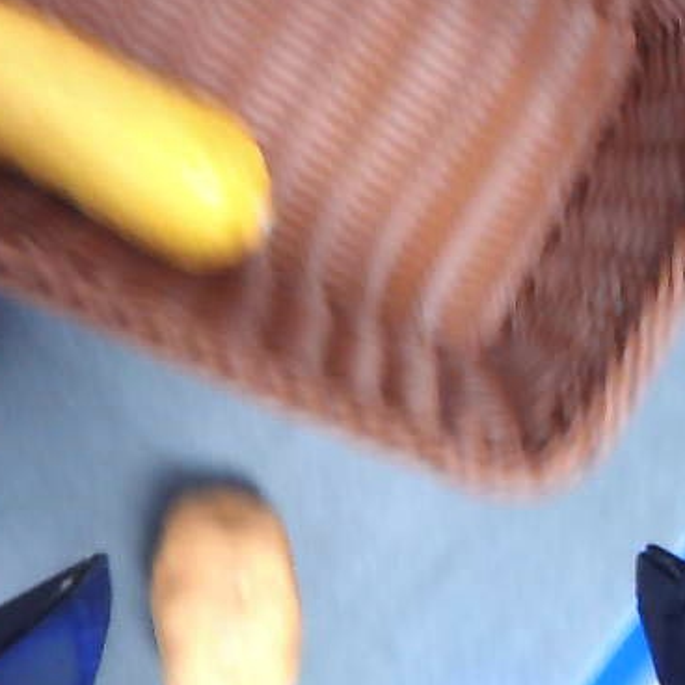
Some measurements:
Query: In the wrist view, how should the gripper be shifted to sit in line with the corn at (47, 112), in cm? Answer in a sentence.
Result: The sideways and vertical offset from the gripper's axis to the corn at (47, 112) is 10.4 centimetres left and 6.5 centimetres up.
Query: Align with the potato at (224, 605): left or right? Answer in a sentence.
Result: For alignment with the potato at (224, 605), the direction of travel is left.
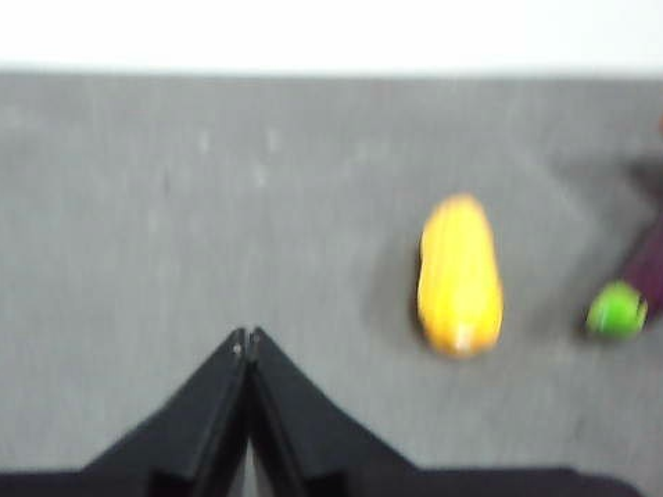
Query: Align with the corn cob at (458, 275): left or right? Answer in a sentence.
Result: For alignment with the corn cob at (458, 275), the direction of travel is right.
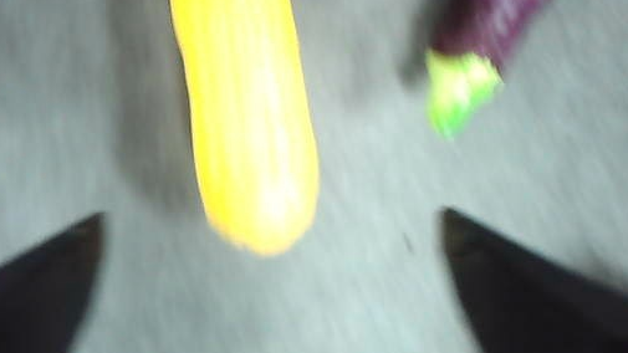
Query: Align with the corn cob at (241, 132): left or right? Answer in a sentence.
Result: For alignment with the corn cob at (241, 132), the direction of travel is left.
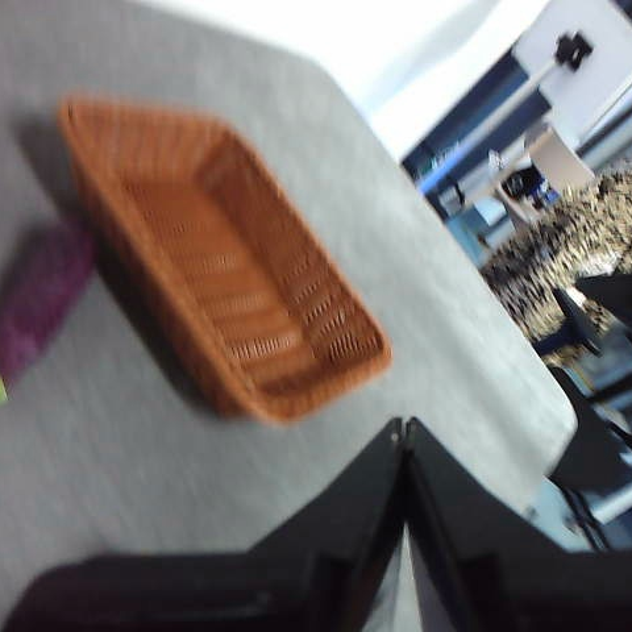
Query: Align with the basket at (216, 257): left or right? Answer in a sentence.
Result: For alignment with the basket at (216, 257), the direction of travel is left.
